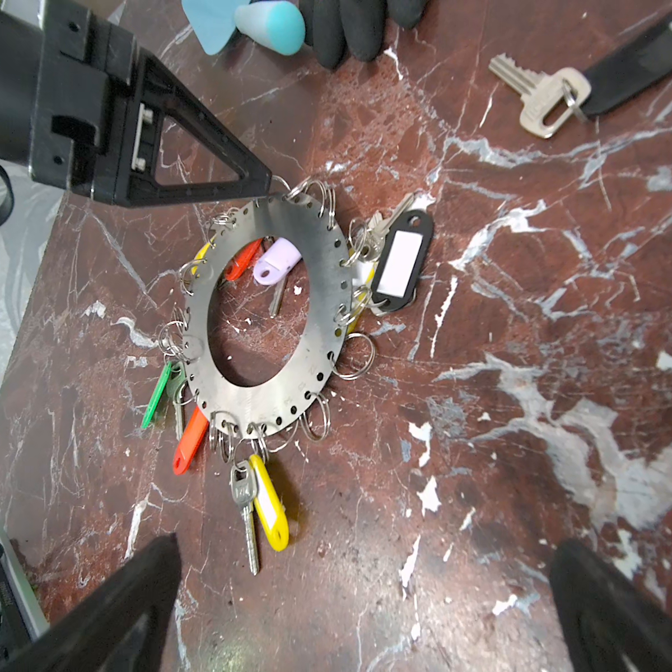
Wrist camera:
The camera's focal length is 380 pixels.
Question: What is the lateral distance, with direction, from the gripper tips to the yellow tag at pixel column 267, row 505 in centimetres?
Answer: Left 4.4cm.

Question: What distance along the pointing axis separates the jaws from the black tag at pixel column 409, row 236 in centimetres?
Answer: Approx. 12.2cm.

Question: In the wrist cam, what up/down offset separates the end effector's pointing axis from the black tag at pixel column 409, row 236 in centimetres?
Answer: Up 4.7cm.

Question: If the gripper moves 5cm in the direction it points, is it still short of the yellow tag at pixel column 267, row 505, or not? Reply YES or NO.
Answer: YES.

